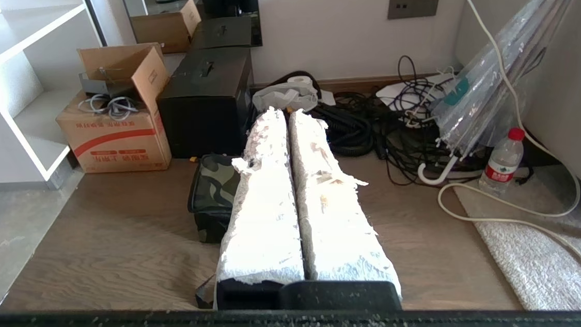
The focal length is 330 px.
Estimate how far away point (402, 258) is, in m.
0.815
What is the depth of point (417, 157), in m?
1.074
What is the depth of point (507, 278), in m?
0.752
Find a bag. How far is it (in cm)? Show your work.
Location: (213, 188)
Endpoints: (200, 241), (222, 154)
Size in pixels = sqrt((222 - 200)^2 + (241 - 154)^2) = 90 px
Actual size ≈ 23.7 cm
Depth = focal length * actual size / size in pixels = 330 * 23.7 / 90 = 86.9 cm
